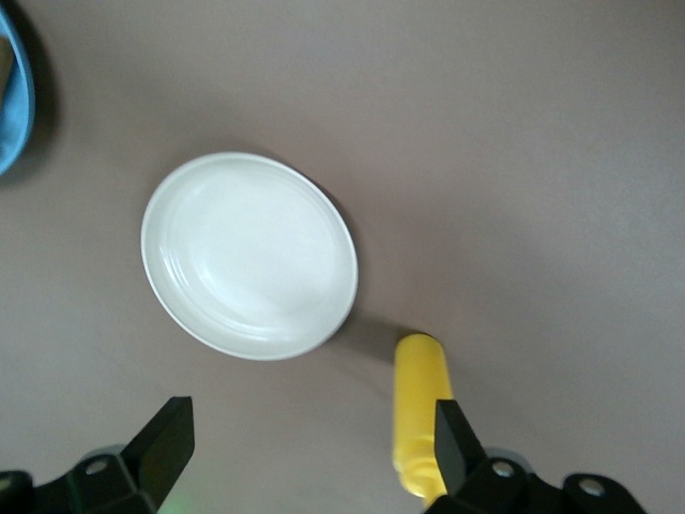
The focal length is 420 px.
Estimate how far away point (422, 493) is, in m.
0.279
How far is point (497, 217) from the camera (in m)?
0.358
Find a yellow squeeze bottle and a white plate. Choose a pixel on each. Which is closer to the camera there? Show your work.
Yellow squeeze bottle: pixel (422, 379), depth ≈ 35.0 cm
White plate: pixel (250, 257), depth ≈ 38.8 cm
Depths: 35.0 < 38.8
Closer to the camera: yellow squeeze bottle
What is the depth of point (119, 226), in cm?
39.5
